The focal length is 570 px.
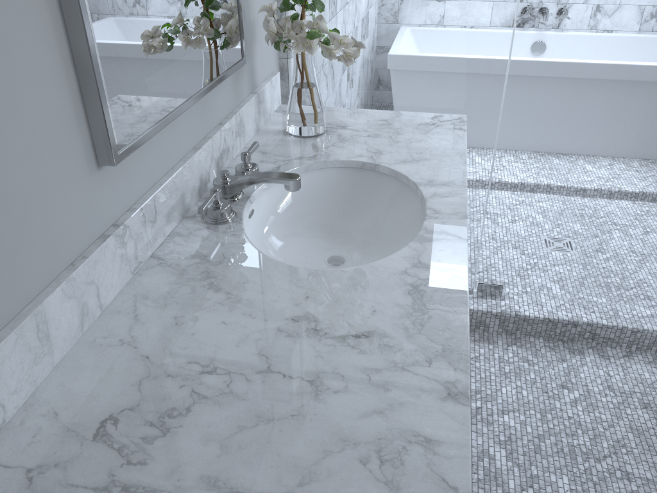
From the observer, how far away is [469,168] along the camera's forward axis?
4.62 m

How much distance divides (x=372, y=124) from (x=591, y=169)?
3.28m

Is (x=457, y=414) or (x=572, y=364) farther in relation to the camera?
(x=572, y=364)

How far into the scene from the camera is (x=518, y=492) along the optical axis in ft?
5.43

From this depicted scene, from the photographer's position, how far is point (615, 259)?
150 inches

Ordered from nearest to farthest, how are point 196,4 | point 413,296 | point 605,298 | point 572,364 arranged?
point 413,296, point 196,4, point 572,364, point 605,298

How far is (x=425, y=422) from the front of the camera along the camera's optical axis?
0.77 m

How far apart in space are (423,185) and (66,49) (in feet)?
2.76

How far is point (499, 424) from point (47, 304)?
1.51 meters

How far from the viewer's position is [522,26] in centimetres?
524

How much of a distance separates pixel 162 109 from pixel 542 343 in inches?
67.5

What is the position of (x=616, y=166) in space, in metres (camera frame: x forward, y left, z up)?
(4.44, -2.25, 0.62)

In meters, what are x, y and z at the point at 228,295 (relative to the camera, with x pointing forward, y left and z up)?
(1.02, 0.18, -0.09)

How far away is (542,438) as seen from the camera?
182 cm

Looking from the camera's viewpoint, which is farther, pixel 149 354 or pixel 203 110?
pixel 203 110

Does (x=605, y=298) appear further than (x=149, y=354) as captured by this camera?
Yes

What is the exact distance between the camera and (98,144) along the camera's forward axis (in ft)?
3.08

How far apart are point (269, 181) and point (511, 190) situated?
3491mm

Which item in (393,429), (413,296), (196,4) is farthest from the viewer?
(196,4)

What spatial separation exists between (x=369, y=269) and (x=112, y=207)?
0.48 meters

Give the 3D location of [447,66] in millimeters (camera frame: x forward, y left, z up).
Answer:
(4840, -1012, 1531)

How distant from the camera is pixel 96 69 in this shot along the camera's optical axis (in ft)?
2.88

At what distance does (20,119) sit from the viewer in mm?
771
